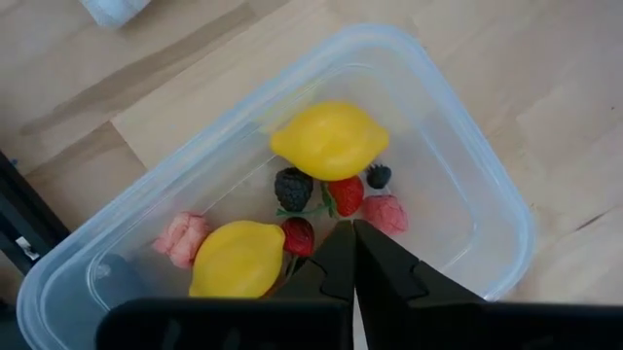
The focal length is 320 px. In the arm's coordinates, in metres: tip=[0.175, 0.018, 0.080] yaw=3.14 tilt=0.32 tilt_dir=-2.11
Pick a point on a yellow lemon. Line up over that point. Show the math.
Yellow lemon: pixel (332, 140)
Spot straight below the gripper: (309, 201)
Offset right in the image ≈ 0.009 m
Offset up in the image ≈ 0.034 m
Image right, in the arm's axes = (cos(yaw), sin(yaw)) = (cos(3.14), sin(3.14)) = (-1.000, 0.002)
Image up, in the arm's axes = (-sin(yaw), cos(yaw)) = (-0.002, -1.000)
Move = offset right * image right + offset up * image up = 0.009 * (-1.000, 0.002) + 0.034 * (-0.002, -1.000) = (-0.009, -0.034) m
New position = tip + move = (0.175, 0.018) + (-0.009, -0.034) = (0.166, -0.016) m
Length of the move = sqrt((-0.009)^2 + (-0.034)^2) = 0.035 m
Already lined up (within 0.02 m)? 0.035 >= 0.02, so no
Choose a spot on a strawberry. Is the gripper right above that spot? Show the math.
Strawberry: pixel (297, 227)
Spot straight below the gripper: (309, 201)
Offset right in the image ≈ -0.008 m
Offset up in the image ≈ -0.015 m
Image right, in the arm's axes = (cos(yaw), sin(yaw)) = (cos(3.14), sin(3.14)) = (-1.000, 0.002)
Image up, in the arm's axes = (-sin(yaw), cos(yaw)) = (-0.002, -1.000)
Move = offset right * image right + offset up * image up = -0.008 * (-1.000, 0.002) + (-0.015) * (-0.002, -1.000) = (0.008, 0.015) m
New position = tip + move = (0.175, 0.018) + (0.008, 0.015) = (0.183, 0.033) m
Length of the move = sqrt(0.008^2 + 0.015^2) = 0.017 m
Lined up (within 0.02 m)? 0.017 < 0.02, so yes
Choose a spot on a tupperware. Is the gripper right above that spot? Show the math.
Tupperware: pixel (371, 68)
Spot straight below the gripper: (309, 201)
Offset right in the image ≈ 0.042 m
Offset up in the image ≈ 0.082 m
Image right, in the arm's axes = (cos(yaw), sin(yaw)) = (cos(3.14), sin(3.14)) = (-1.000, 0.002)
Image up, in the arm's axes = (-sin(yaw), cos(yaw)) = (-0.002, -1.000)
Move = offset right * image right + offset up * image up = 0.042 * (-1.000, 0.002) + 0.082 * (-0.002, -1.000) = (-0.042, -0.082) m
New position = tip + move = (0.175, 0.018) + (-0.042, -0.082) = (0.133, -0.064) m
Length of the move = sqrt((-0.042)^2 + (-0.082)^2) = 0.092 m
Lined up (within 0.02 m)? 0.092 >= 0.02, so no
